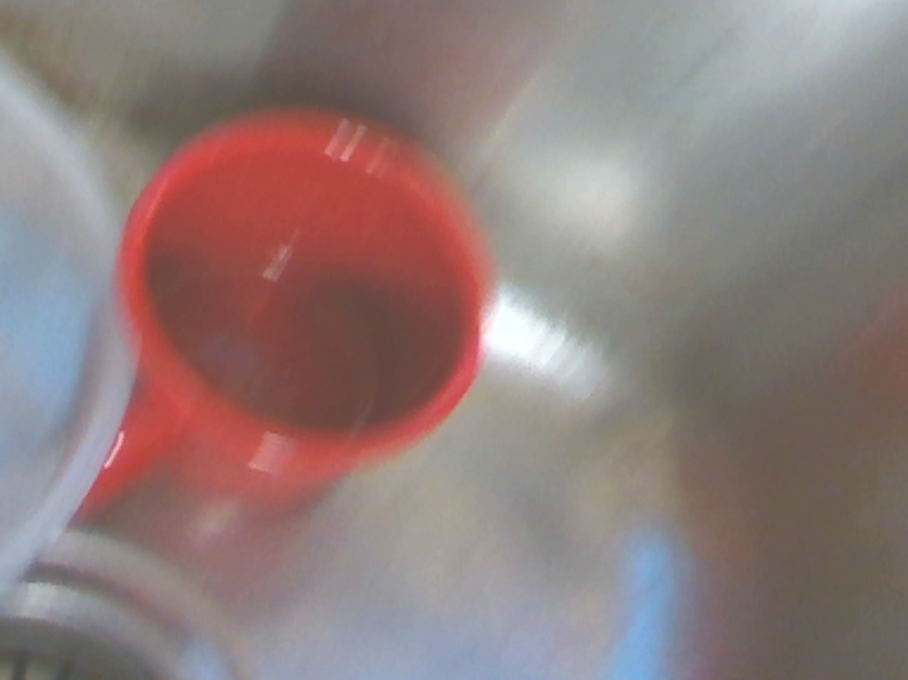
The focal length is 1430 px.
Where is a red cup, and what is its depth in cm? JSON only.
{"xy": [304, 276], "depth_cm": 39.4}
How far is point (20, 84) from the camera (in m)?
0.353
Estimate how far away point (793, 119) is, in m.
0.339
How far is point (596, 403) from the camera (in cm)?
41.4
